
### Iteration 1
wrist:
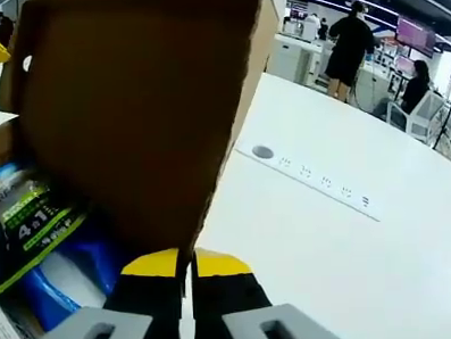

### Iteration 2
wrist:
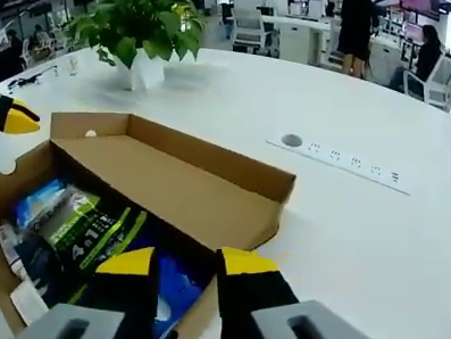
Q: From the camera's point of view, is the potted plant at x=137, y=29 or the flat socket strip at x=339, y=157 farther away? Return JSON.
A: {"answer": "potted plant"}
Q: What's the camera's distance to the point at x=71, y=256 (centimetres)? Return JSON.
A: {"answer_cm": 16.8}
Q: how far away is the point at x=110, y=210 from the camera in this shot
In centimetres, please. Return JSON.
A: {"answer_cm": 20.9}
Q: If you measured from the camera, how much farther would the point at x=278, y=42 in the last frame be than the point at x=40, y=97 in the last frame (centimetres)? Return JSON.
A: {"answer_cm": 233.7}
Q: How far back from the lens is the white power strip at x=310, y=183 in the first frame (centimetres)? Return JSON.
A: {"answer_cm": 38.8}
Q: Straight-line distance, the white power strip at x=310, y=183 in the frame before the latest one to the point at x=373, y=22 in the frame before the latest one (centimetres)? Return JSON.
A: {"answer_cm": 705.7}
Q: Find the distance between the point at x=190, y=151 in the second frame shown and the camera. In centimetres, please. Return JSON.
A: {"answer_cm": 34.2}
